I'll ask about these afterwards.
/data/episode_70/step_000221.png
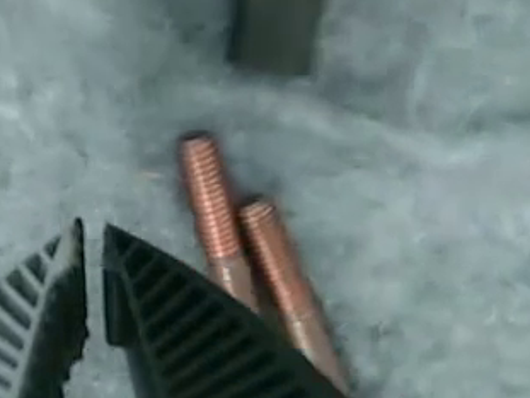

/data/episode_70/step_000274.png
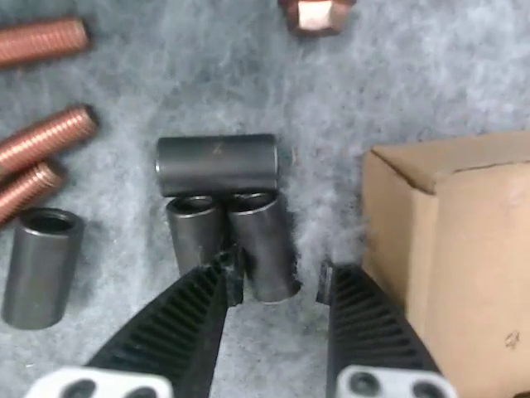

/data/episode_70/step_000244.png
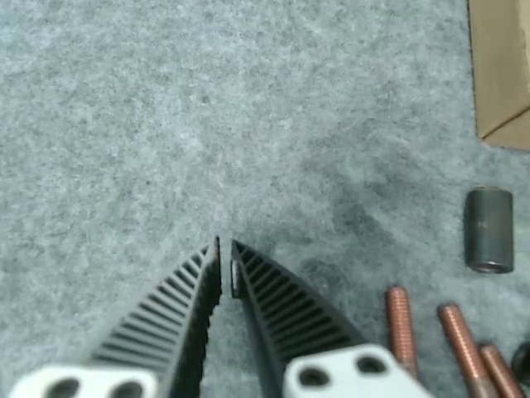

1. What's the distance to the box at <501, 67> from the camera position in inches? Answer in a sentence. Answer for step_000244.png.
The scene depth at the box at <501, 67> is 6.4 inches.
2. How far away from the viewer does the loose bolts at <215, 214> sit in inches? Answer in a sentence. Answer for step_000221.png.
The loose bolts at <215, 214> lie at roughly 6.7 inches from the camera.
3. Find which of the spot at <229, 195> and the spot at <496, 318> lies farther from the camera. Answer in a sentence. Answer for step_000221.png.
Of the spot at <229, 195> and the spot at <496, 318>, the camera is farther from the spot at <496, 318>.
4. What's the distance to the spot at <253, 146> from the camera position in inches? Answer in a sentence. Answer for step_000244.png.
Along the camera's viewing axis, the spot at <253, 146> is 6.7 inches out.
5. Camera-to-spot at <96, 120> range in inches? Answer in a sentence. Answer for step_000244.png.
The spot at <96, 120> is at a depth of 6.7 inches.
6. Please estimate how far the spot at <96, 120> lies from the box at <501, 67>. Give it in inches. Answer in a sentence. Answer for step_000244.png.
Between the spot at <96, 120> and the box at <501, 67>, the distance is 7.2 inches.
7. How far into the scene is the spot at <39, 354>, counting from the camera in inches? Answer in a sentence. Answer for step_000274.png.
From where the picture was taken, the spot at <39, 354> is about 5.6 inches away.
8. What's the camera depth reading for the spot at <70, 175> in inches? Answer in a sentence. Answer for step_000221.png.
From the look of it, the spot at <70, 175> is 6.7 inches from the camera.
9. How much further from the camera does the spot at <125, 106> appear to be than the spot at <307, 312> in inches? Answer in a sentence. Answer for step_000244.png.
The spot at <125, 106> is more remote from the camera than the spot at <307, 312> by 3.0 inches.
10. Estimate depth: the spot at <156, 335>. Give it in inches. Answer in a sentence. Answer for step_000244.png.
The depth of the spot at <156, 335> is 3.5 inches.
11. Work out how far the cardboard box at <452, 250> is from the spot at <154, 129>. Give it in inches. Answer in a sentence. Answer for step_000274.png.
Between the cardboard box at <452, 250> and the spot at <154, 129>, the distance is 4.8 inches.
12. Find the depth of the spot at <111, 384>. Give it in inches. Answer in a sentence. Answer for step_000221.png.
The z-distance from the camera to the spot at <111, 384> is 7.4 inches.
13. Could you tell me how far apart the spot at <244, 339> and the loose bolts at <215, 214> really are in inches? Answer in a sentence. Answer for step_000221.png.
The loose bolts at <215, 214> lie at a distance from the spot at <244, 339> of about 2.8 inches.
